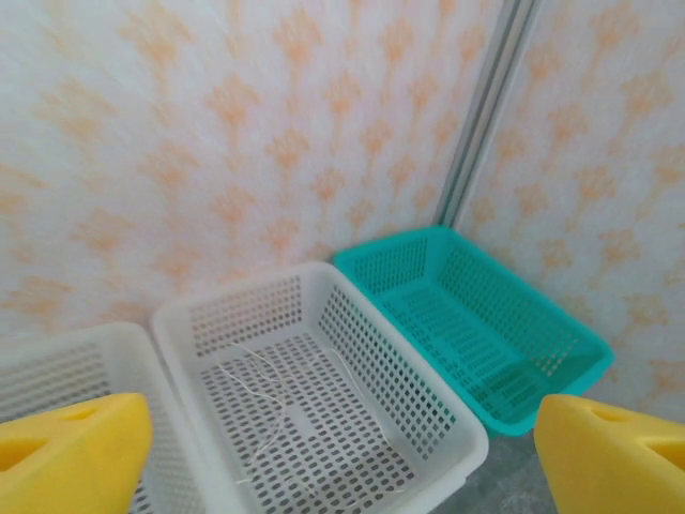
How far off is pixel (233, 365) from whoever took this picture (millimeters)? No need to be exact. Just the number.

578

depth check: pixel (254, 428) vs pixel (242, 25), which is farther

pixel (254, 428)

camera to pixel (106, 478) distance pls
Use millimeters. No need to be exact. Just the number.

79

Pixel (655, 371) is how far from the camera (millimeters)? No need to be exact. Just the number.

580

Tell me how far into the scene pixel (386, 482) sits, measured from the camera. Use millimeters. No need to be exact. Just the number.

489

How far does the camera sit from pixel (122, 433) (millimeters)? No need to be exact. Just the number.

84

